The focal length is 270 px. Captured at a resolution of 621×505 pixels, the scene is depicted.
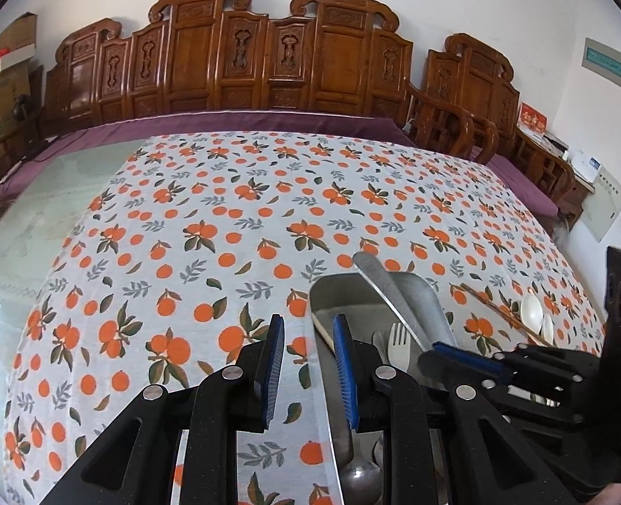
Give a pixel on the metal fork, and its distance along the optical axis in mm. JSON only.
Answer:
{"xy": [379, 282], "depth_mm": 170}

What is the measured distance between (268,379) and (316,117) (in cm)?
115.1

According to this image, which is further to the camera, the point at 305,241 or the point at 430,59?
the point at 430,59

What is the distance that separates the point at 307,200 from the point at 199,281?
0.206m

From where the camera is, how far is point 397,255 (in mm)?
341

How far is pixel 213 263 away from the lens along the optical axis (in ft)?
0.965

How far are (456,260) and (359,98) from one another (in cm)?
106.4

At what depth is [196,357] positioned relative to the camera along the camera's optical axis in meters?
0.215

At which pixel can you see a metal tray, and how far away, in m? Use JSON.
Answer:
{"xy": [332, 291], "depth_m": 0.246}

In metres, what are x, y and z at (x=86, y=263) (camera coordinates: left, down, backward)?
(0.301, 0.014, -0.262)

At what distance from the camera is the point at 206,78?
3.197ft

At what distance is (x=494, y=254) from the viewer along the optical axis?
1.227 feet

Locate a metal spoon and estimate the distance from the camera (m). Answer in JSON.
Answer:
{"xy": [358, 476], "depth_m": 0.152}

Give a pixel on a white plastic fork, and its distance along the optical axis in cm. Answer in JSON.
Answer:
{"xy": [398, 343], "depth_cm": 23.2}

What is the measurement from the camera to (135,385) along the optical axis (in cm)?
18.1

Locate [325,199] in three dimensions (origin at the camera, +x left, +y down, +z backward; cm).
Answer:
(-2.4, -8.3, -41.0)

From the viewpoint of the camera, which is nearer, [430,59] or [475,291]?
[475,291]

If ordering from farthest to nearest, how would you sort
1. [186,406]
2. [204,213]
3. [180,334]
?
[204,213] → [180,334] → [186,406]

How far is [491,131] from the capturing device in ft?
2.286

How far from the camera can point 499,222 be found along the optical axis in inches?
17.80

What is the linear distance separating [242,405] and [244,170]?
43.5 cm
